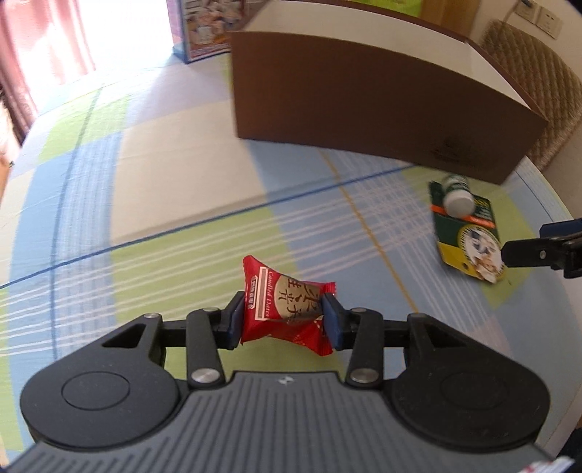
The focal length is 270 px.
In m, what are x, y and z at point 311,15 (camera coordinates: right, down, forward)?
(0.041, -0.341, 0.324)

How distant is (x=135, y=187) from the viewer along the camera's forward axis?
236 millimetres

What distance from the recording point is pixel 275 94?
22.2 cm

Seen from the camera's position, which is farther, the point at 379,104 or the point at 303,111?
the point at 303,111

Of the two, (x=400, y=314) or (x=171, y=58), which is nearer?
(x=400, y=314)

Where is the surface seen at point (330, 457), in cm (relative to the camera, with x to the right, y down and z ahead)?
(0.8, 4.1, 3.6)

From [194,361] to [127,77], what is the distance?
1.631ft

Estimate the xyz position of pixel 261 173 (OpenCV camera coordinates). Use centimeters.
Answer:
(-2.3, -5.6, 25.1)

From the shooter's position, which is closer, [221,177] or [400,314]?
[400,314]

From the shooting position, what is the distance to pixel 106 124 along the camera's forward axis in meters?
0.290

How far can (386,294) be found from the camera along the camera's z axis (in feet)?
0.640

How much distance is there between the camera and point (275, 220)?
8.91 inches

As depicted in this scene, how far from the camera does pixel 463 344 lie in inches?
2.64

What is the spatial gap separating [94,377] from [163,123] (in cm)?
31.1

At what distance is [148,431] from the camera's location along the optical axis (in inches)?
1.49

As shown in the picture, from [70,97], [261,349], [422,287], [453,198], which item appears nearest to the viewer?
[261,349]

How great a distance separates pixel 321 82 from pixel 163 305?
0.723 ft

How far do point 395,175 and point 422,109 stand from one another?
3.05 inches

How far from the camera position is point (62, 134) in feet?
0.920

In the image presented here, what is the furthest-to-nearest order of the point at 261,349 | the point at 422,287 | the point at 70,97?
the point at 70,97 > the point at 422,287 > the point at 261,349

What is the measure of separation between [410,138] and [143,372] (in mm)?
282

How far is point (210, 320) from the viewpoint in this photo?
0.102 metres

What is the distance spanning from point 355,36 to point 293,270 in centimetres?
39.3
